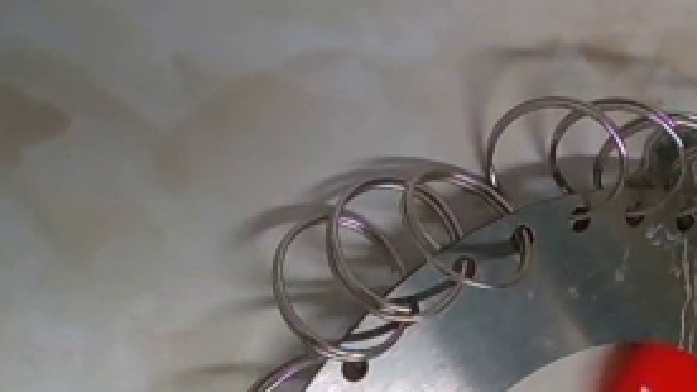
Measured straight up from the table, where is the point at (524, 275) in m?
0.000

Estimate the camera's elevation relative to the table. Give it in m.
0.143

